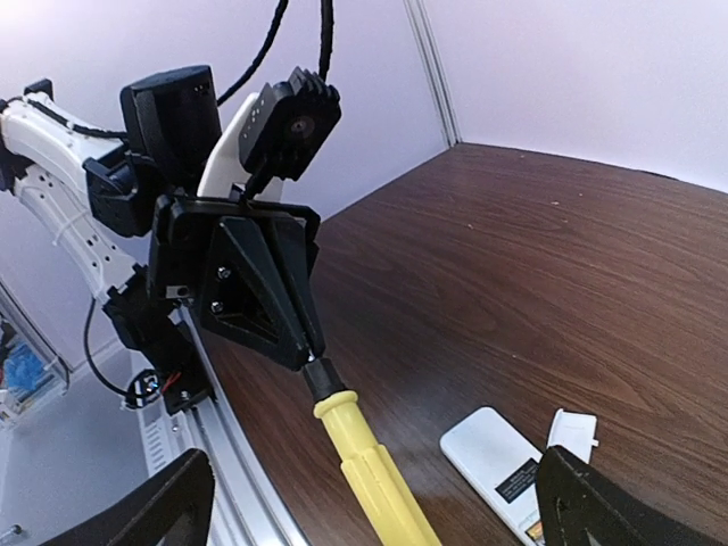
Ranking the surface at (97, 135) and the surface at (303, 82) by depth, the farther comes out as the surface at (97, 135).
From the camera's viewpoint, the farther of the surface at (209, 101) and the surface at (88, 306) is the surface at (88, 306).
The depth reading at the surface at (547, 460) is 8.7 cm.
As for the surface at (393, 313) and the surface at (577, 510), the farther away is the surface at (393, 313).
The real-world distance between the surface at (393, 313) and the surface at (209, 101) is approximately 31.4 cm.
